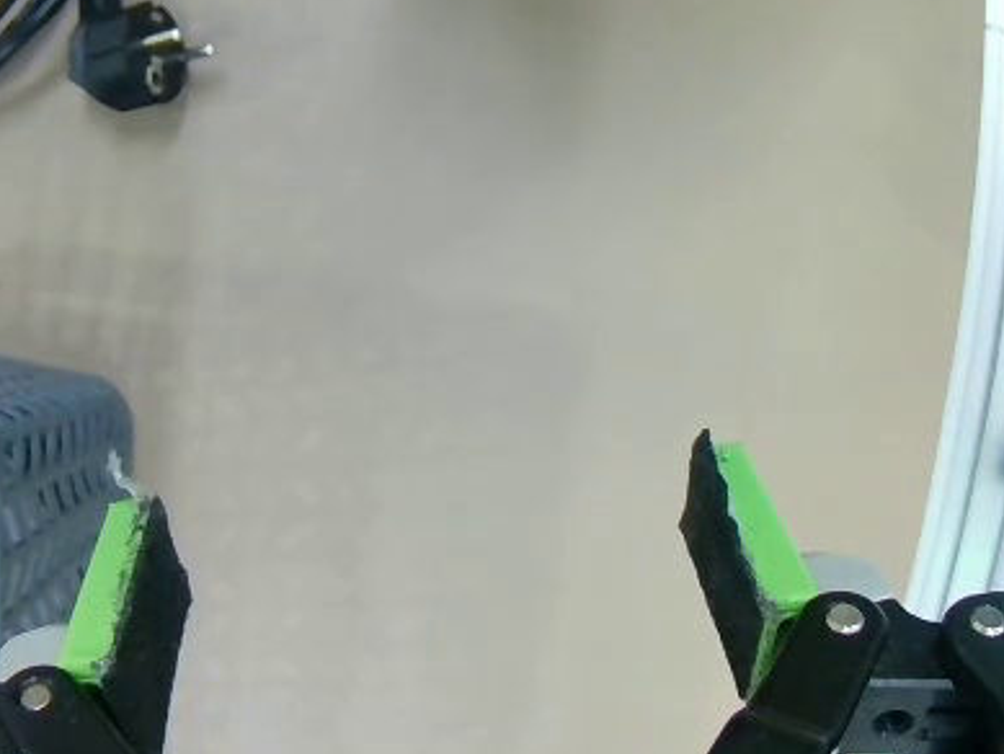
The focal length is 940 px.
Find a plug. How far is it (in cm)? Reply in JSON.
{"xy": [127, 55], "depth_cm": 30.8}
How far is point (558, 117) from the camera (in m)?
0.332
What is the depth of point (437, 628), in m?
0.334
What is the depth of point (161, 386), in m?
0.338
